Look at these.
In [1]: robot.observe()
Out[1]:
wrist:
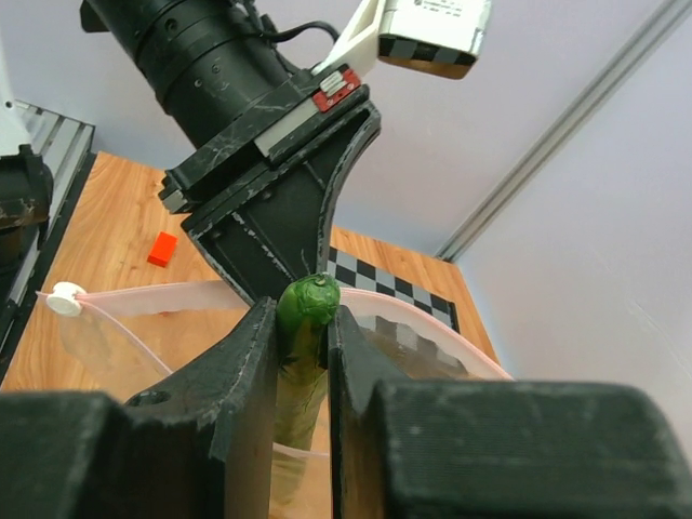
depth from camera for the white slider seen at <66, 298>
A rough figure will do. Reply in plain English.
The white slider seen at <66, 298> appears at a camera distance of 0.20 metres.
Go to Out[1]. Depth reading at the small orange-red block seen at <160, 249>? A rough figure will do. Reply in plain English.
From where the picture was taken, the small orange-red block seen at <160, 249> is about 0.60 metres away.
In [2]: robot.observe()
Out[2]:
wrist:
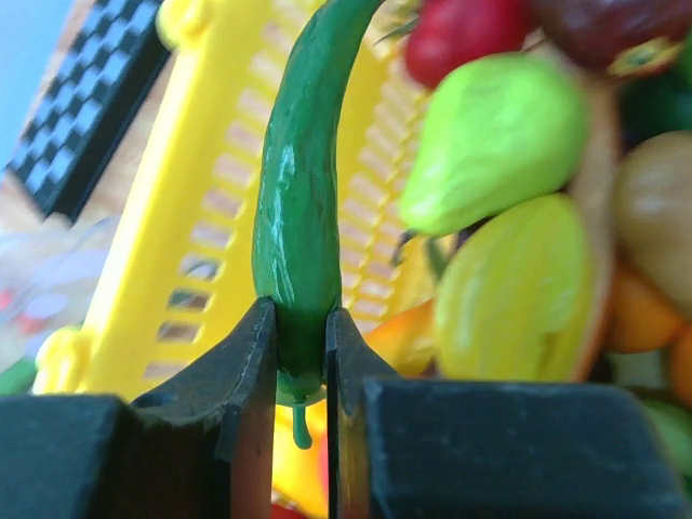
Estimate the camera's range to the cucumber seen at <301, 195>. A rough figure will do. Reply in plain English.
The cucumber seen at <301, 195> sits 0.14 metres from the camera.
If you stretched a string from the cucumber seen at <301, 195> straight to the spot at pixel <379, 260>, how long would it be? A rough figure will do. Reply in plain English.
Straight-line distance, the cucumber seen at <301, 195> to the spot at pixel <379, 260>: 0.19 metres.
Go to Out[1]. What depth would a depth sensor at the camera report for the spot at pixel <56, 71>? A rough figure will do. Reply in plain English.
The z-distance from the camera to the spot at pixel <56, 71> is 0.64 metres.
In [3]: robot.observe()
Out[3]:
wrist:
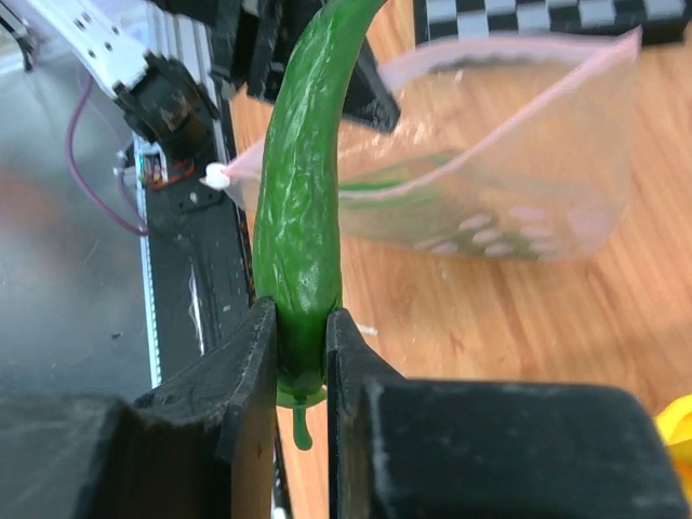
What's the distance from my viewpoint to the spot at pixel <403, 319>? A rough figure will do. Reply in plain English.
The depth of the spot at pixel <403, 319> is 0.51 metres.
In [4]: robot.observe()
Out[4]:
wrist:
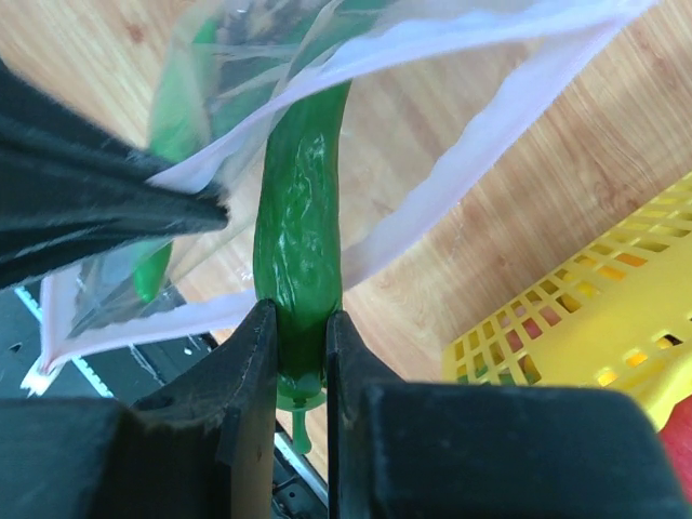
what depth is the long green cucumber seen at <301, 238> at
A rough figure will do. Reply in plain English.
The camera's distance to the long green cucumber seen at <301, 238> comes out to 0.14 metres.
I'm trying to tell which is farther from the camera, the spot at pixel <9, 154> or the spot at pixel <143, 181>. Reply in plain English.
As for the spot at pixel <9, 154> and the spot at pixel <143, 181>, the farther away is the spot at pixel <143, 181>.
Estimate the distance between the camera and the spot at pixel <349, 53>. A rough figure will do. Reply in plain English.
The scene depth at the spot at pixel <349, 53> is 0.12 metres.
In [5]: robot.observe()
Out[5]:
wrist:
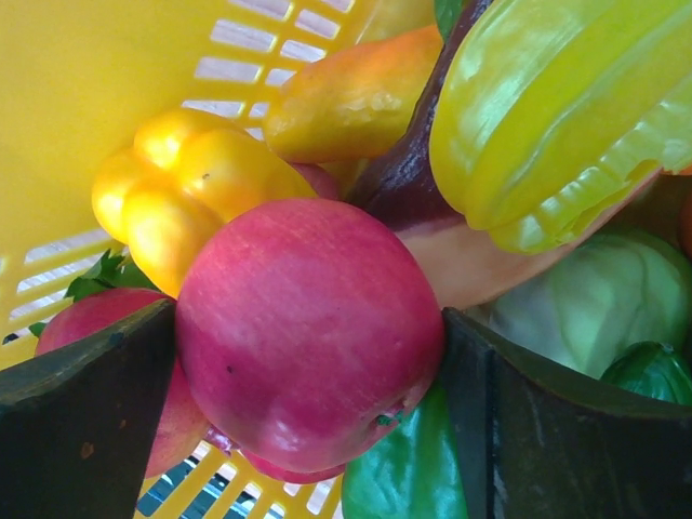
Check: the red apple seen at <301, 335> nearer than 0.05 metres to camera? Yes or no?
No
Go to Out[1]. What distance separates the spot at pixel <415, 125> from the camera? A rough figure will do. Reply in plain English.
The spot at pixel <415, 125> sits 0.80 metres from the camera.
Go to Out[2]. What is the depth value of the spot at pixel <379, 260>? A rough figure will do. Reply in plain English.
The spot at pixel <379, 260> is at a depth of 0.32 metres.
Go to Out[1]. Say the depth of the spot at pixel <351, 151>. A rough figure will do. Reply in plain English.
The spot at pixel <351, 151> appears at a camera distance of 0.20 metres.
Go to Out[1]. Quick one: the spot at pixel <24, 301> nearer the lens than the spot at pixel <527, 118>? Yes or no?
Yes
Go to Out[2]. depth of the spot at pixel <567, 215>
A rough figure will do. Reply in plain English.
The spot at pixel <567, 215> sits 0.20 metres from the camera.
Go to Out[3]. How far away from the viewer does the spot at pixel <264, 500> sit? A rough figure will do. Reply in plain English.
The spot at pixel <264, 500> sits 0.09 metres from the camera.
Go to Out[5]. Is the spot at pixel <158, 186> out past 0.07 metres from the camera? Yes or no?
Yes
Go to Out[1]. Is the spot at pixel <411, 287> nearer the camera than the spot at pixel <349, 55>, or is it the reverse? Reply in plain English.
Of the spot at pixel <411, 287> and the spot at pixel <349, 55>, the shallower in depth is the spot at pixel <349, 55>.
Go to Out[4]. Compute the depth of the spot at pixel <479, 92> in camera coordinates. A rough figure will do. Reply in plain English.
Measured from the camera, the spot at pixel <479, 92> is 0.38 metres away.
